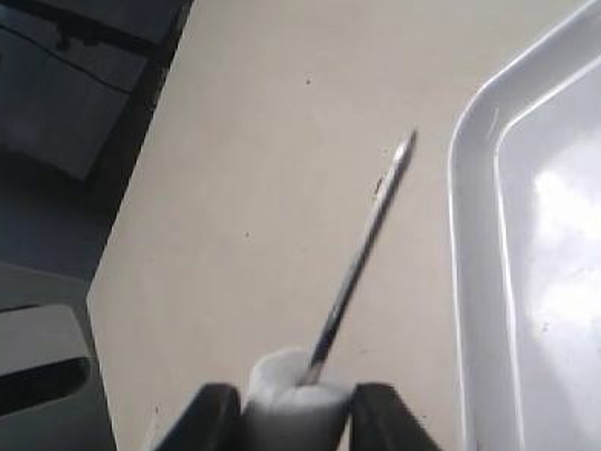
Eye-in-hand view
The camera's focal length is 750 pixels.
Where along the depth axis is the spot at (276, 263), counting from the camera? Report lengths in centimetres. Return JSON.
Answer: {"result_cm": 42.6}
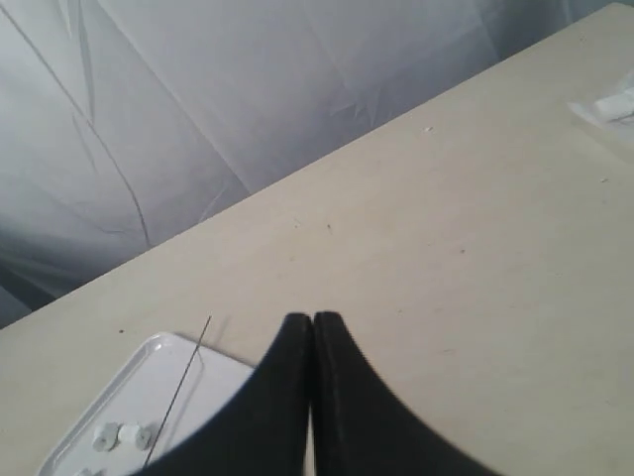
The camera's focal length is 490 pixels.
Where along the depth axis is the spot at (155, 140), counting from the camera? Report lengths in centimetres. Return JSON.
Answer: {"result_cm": 82.4}
